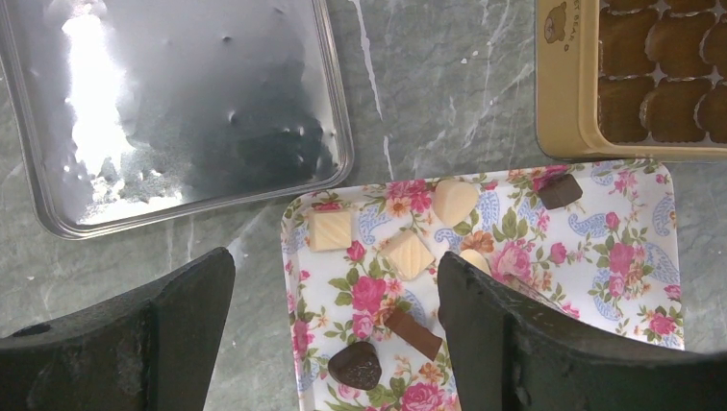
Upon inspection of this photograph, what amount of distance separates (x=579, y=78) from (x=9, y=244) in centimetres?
36.1

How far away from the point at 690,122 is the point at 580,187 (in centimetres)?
8.1

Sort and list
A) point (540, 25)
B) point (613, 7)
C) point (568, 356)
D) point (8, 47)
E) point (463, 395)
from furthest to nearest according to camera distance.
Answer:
point (540, 25) → point (613, 7) → point (8, 47) → point (463, 395) → point (568, 356)

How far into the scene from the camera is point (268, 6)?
0.263 meters

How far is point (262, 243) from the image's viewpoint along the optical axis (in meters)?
0.266

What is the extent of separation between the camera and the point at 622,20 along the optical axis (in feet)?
0.900

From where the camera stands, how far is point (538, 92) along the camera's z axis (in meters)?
0.310

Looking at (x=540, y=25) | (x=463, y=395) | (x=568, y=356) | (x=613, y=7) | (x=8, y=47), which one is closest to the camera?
(x=568, y=356)

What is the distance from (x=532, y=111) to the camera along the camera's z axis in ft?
1.022

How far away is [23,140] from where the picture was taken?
23.2 centimetres

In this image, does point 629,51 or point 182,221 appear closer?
point 182,221

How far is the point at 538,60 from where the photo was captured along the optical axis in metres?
0.308

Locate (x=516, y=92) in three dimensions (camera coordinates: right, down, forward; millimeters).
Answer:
(113, -83, 308)

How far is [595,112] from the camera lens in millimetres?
259

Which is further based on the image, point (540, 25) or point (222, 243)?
point (540, 25)

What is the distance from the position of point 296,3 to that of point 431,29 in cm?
9.4

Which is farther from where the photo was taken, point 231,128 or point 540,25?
point 540,25

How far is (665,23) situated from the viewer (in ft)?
0.908

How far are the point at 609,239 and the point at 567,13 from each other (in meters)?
0.169

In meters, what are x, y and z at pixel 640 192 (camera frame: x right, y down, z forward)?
(0.218, -0.010, 0.330)

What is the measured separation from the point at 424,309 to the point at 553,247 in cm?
10.9

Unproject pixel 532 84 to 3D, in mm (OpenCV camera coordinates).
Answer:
(125, -90, 311)

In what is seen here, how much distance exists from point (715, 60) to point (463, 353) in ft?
0.995
